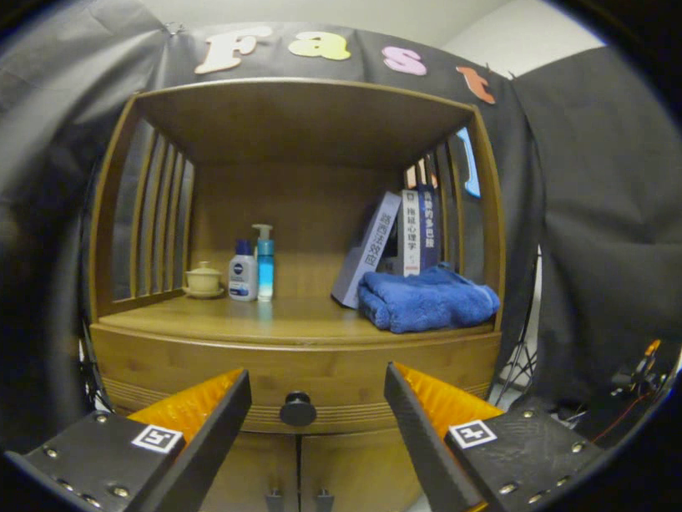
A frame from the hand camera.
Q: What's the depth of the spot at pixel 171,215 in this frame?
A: Roughly 480 mm from the viewpoint.
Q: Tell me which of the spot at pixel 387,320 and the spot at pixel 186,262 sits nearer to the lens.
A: Closer: the spot at pixel 387,320
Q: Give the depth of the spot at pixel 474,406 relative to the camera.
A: It's about 86 mm away.
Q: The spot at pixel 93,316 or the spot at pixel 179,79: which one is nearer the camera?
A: The spot at pixel 93,316, I think.
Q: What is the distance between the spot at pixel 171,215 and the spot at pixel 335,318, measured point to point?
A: Close to 406 mm.
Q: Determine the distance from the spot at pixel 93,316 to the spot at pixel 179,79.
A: Straight line: 852 mm.
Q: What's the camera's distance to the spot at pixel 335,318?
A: I'd estimate 391 mm.
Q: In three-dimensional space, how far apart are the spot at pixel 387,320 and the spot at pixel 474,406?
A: roughly 226 mm
